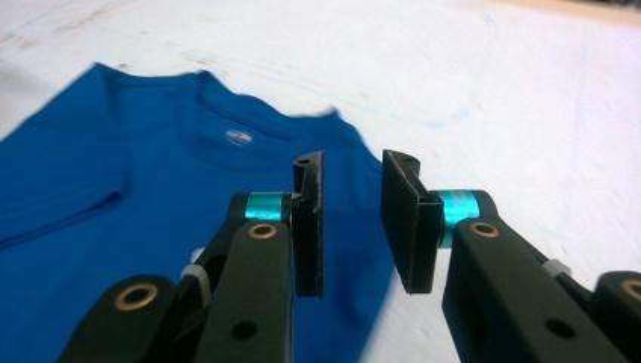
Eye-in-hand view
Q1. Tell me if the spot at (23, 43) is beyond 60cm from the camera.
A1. Nope

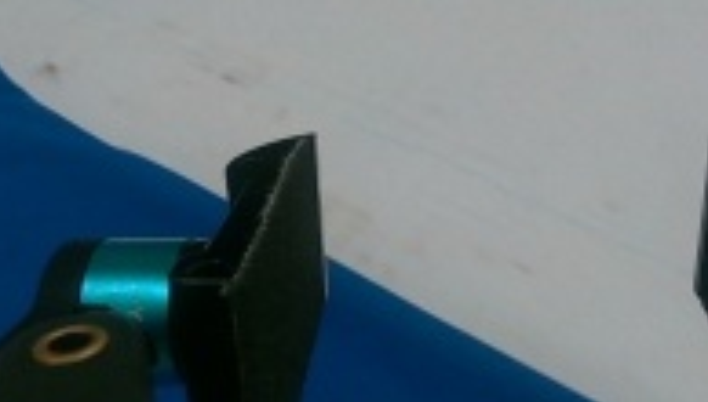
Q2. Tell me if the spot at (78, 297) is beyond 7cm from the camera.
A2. Yep

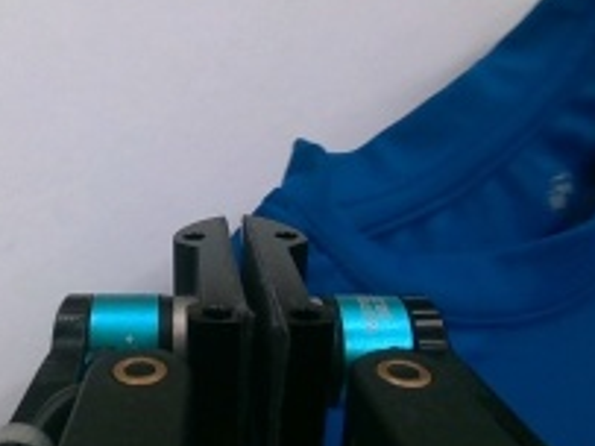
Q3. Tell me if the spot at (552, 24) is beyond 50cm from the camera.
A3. Nope

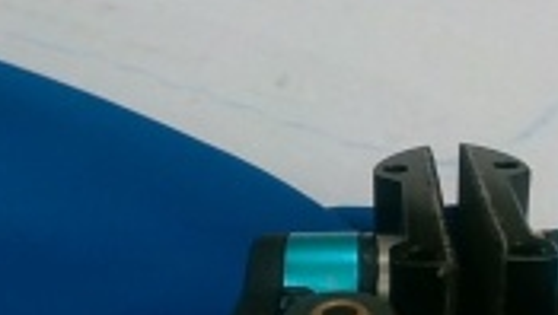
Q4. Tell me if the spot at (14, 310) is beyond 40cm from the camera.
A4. Nope

